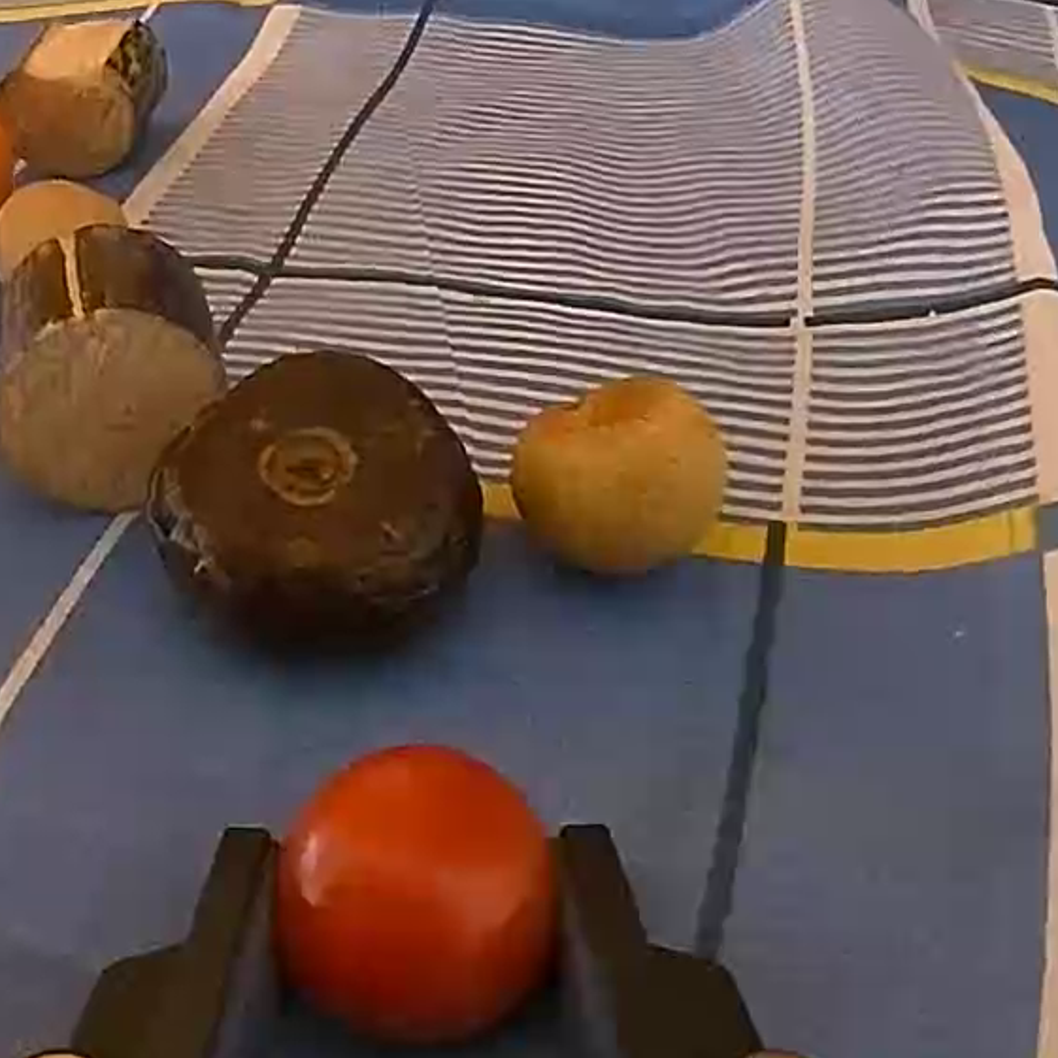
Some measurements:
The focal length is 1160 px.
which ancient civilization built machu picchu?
machu picchu was built by the inca.
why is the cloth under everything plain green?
it's not plain green, it's mostly blue with a striped section and some lines across it.
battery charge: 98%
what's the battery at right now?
the battery is at 98%.
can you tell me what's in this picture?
a black gripper is around a shiny red-orange round object on a blue and striped cloth, with a yellowish round fruit, a dark brown rounded object and some cut log-like pieces further back.
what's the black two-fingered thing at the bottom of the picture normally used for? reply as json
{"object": "gripper", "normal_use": "grasping and holding objects"}
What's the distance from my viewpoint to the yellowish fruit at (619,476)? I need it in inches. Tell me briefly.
Depth: 5.5 in.
